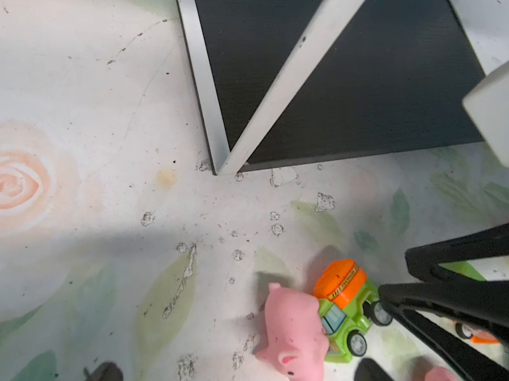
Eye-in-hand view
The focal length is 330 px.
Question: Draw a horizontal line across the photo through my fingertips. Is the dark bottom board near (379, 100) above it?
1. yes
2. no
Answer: 1

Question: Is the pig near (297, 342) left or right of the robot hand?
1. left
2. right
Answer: 2

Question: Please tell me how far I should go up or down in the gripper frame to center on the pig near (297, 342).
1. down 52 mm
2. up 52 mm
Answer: 1

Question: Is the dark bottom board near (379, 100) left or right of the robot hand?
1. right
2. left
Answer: 1

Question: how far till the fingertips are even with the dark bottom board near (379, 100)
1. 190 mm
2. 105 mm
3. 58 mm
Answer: 1

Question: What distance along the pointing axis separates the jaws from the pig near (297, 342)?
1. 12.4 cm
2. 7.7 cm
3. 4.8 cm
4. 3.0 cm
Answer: 3

